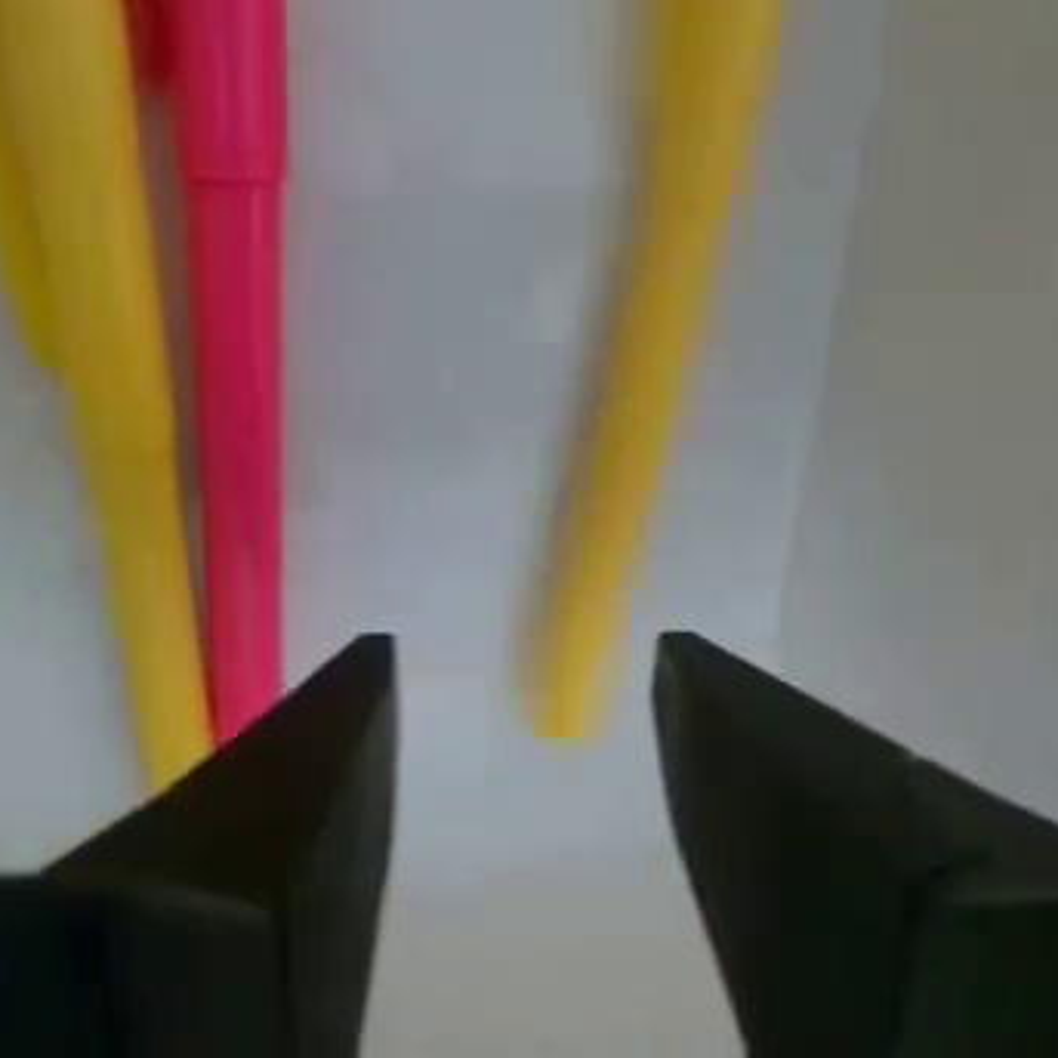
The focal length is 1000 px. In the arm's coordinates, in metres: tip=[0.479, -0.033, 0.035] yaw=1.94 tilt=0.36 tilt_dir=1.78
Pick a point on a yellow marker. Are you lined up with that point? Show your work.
Yellow marker: at (646, 316)
Spot straight below the gripper: (437, 567)
Error right in the picture ~ 0.026 m
Error up in the picture ~ 0.034 m
Picture right, in the arm's axes = (cos(yaw), sin(yaw)) = (cos(1.94), sin(1.94)) = (-0.361, 0.933)
Picture up, in the arm's axes = (-sin(yaw), cos(yaw)) = (-0.933, -0.361)
Move = error right * picture right + error up * picture up = 0.026 * (-0.361, 0.933) + 0.034 * (-0.933, -0.361) = (-0.041, 0.012) m
Target = tip + move = (0.479, -0.033) + (-0.041, 0.012) = (0.438, -0.021) m
Distance to move = sqrt((-0.041)**2 + 0.012**2) = 0.043 m
Lined up (within 0.02 m)? 0.043 >= 0.02, so no
